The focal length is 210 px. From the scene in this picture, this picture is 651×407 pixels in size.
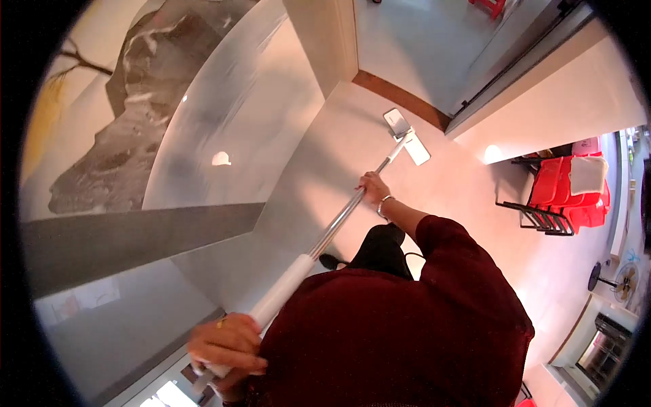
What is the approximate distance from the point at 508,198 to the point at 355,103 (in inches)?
50.01

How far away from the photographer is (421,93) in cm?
136.2

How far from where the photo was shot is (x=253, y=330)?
18.1 cm

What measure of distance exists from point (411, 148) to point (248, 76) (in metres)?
1.011

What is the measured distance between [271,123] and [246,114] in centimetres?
18.6

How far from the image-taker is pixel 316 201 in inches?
59.64

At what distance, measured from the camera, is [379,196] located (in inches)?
20.71

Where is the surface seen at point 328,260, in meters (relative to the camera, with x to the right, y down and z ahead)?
(-0.062, 0.351, 1.332)

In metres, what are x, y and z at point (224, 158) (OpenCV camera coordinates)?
(-0.435, -0.182, 0.705)

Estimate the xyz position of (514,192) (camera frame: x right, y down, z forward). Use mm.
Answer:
(1240, -94, 1087)

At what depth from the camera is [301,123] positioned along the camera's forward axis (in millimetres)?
1185

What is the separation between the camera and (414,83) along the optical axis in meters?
1.383

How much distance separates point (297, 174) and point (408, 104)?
0.920 meters

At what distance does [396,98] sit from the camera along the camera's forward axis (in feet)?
4.122

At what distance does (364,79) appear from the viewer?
127.8 centimetres

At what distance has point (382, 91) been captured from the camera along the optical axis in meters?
1.279
